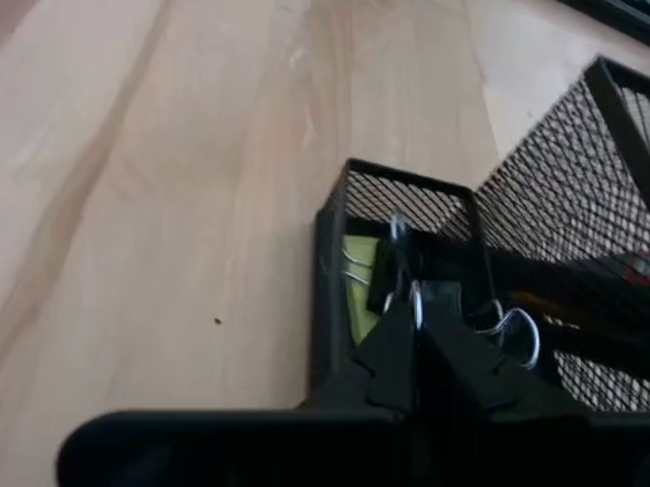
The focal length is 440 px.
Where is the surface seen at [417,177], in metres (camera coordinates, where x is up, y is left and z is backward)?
(0.024, -0.035, -0.160)

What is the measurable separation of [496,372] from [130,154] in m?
0.149

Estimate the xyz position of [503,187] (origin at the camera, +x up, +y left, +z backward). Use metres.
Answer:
(0.020, -0.064, -0.151)

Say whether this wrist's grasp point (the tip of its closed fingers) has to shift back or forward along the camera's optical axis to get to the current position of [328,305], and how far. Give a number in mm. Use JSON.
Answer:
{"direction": "forward", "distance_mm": 30}

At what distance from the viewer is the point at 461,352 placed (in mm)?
74

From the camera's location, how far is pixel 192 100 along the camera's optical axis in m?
0.191

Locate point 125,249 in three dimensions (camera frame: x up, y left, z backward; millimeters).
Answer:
(-2, 63, -147)

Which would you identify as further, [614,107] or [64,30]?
[64,30]

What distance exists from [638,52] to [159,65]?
1.605ft

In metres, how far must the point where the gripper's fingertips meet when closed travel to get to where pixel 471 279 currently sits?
0.054

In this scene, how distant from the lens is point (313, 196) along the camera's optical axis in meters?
0.185

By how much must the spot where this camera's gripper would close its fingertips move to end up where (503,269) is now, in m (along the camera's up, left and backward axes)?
(0.010, -0.039, -0.037)

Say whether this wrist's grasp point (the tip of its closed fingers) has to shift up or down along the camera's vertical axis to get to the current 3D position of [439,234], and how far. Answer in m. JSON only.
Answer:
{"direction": "up", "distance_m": 0.023}

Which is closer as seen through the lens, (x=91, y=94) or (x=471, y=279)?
(x=471, y=279)

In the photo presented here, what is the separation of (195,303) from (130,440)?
0.367ft

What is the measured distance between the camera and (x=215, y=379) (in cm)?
13.5

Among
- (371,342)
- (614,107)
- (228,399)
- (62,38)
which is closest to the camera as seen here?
(371,342)

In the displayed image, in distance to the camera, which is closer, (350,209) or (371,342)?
(371,342)

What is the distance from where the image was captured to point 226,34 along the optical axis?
22.1 cm

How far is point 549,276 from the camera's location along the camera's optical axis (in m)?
0.124

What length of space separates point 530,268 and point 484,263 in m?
0.020

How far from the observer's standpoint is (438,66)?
275 mm

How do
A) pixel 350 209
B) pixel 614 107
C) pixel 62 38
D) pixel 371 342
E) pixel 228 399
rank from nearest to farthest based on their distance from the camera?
pixel 371 342 < pixel 614 107 < pixel 228 399 < pixel 350 209 < pixel 62 38

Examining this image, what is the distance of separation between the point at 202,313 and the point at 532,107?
0.262 metres

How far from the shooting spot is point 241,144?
0.187 m

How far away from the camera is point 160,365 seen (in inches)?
5.20

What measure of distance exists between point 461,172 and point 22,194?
18.6cm
